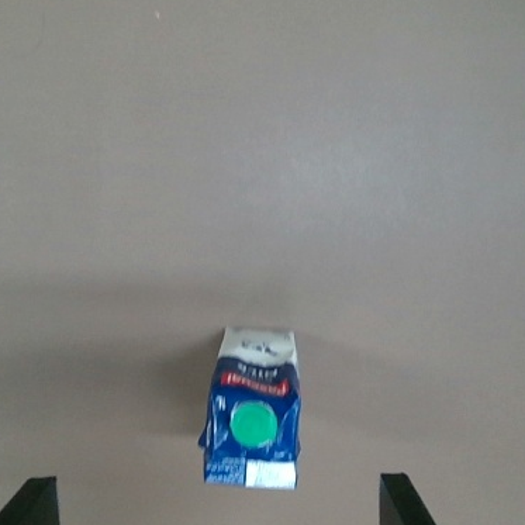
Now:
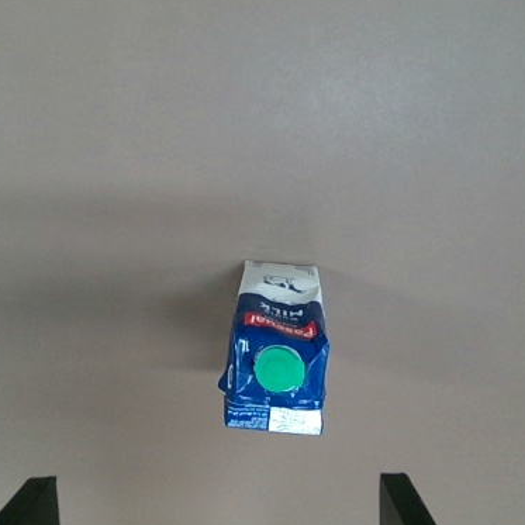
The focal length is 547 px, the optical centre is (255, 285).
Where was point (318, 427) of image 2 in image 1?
[293, 481]
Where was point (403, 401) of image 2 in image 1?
[382, 462]
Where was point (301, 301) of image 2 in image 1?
[277, 363]
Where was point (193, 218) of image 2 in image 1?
[176, 289]
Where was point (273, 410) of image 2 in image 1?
[249, 464]
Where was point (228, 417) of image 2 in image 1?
[207, 473]
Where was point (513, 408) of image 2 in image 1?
[489, 466]
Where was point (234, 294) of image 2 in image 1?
[214, 359]
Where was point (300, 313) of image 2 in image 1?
[275, 373]
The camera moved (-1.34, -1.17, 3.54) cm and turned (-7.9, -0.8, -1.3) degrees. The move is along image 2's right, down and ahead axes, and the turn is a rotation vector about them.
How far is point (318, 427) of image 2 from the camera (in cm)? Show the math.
Same point in image 1: (293, 481)
Lens distortion: small
With the camera's turn undone = (293, 481) rotated by (7.9, 0.8, 1.3) degrees = (296, 400)
Shift in y = 400 - 427 = -27 px
Pixels from centre = 400 - 285 = 115 px
Depth = (focal length * move down - pixels from centre * move ahead) / shift = (547 * (-1.17) - 115 * 3.54) / (-27) = (-639.99 - 407.1) / (-27) = -1047.09 / (-27) = 38.8 cm
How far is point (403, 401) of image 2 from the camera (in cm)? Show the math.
Same point in image 1: (382, 462)
Lens distortion: small
With the camera's turn undone = (382, 462) rotated by (7.9, 0.8, 1.3) degrees = (383, 385)
Shift in x = 383 - 403 = -20 px
Pixels from centre = 383 - 255 = 128 px
Depth = (focal length * move right - pixels from centre * move ahead) / shift = (547 * (-1.34) - 128 * 3.54) / (-20) = (-732.98 - 453.12) / (-20) = -1186.1 / (-20) = 59.3 cm
